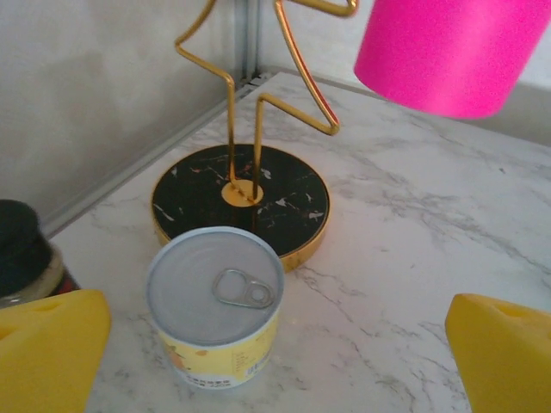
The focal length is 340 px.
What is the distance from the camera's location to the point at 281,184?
30.4 centimetres

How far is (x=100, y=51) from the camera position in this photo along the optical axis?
325 mm

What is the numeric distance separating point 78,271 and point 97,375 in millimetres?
84

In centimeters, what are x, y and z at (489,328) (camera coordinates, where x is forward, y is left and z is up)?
(8.1, -5.2, -3.0)

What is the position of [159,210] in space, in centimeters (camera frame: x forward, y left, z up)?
(27.1, 9.2, -0.4)

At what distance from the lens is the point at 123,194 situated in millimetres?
315

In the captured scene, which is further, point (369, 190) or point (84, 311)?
point (369, 190)

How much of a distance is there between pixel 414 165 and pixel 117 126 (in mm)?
336

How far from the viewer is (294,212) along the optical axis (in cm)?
28.0

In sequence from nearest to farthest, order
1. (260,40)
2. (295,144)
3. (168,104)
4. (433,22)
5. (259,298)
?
(433,22)
(259,298)
(295,144)
(168,104)
(260,40)

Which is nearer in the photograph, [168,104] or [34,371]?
[34,371]

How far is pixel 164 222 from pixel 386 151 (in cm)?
26.2

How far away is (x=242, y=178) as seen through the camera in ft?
1.013

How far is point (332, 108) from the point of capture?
45.5 centimetres

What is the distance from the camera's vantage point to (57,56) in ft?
0.953

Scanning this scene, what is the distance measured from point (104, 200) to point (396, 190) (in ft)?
0.927

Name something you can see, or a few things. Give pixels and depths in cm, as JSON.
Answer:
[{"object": "small yellow-labelled can", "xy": [215, 305], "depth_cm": 17.3}]

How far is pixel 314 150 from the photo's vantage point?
382 millimetres
